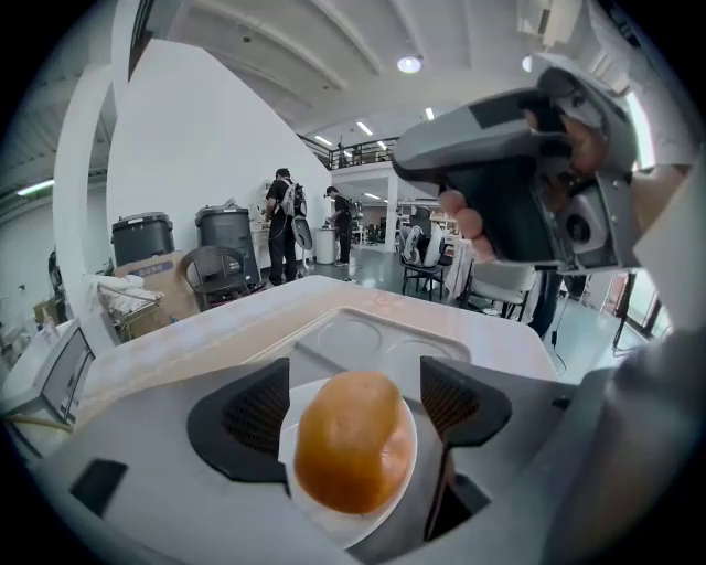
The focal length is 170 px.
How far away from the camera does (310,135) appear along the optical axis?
570.9 cm

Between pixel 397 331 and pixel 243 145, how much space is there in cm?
294.3

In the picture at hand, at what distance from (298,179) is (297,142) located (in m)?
0.70

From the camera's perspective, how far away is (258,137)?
182.1 centimetres

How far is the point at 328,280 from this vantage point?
0.48 meters

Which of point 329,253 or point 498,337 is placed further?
point 329,253

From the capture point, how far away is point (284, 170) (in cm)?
178.7

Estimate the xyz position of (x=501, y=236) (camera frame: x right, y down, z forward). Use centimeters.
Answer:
(8.9, -2.7, 8.2)

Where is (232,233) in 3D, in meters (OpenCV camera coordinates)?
(-1.216, -0.467, 1.391)

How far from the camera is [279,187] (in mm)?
1686

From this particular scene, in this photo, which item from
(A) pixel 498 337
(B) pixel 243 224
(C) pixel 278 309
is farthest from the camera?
(B) pixel 243 224

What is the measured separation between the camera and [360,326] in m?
0.29

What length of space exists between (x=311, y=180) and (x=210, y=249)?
2.57m

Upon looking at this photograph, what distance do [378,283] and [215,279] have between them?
198.1cm

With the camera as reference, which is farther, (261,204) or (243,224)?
(261,204)

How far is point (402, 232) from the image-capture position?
5.565ft

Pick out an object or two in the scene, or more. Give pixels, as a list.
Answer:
- small white plate [408,469]
- golden-brown bun [353,443]

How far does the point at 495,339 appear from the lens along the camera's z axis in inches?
8.97
